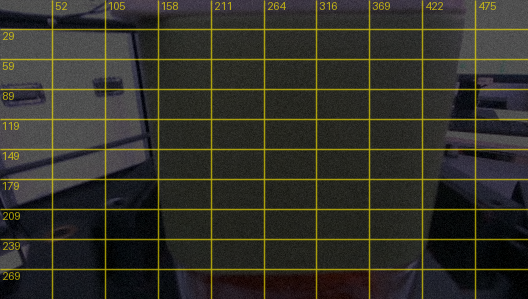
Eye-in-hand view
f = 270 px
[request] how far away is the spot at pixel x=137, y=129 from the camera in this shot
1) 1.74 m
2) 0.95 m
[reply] 1
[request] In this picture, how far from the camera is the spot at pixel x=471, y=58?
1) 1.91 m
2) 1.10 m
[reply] 2
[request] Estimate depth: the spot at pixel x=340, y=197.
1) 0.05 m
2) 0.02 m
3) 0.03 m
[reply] 1
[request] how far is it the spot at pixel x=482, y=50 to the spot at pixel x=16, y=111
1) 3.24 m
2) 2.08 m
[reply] 2
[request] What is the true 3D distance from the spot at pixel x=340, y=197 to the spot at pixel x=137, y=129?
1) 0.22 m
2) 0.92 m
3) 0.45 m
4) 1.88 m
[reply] 4
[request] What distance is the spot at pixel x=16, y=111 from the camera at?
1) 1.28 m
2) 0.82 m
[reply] 1
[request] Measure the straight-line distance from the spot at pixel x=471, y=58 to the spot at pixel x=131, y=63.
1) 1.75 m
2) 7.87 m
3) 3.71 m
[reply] 1
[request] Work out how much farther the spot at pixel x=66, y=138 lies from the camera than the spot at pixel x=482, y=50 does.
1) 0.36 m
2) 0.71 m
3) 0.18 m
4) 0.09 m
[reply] 1
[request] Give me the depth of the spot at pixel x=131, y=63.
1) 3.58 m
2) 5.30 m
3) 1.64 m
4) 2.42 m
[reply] 3
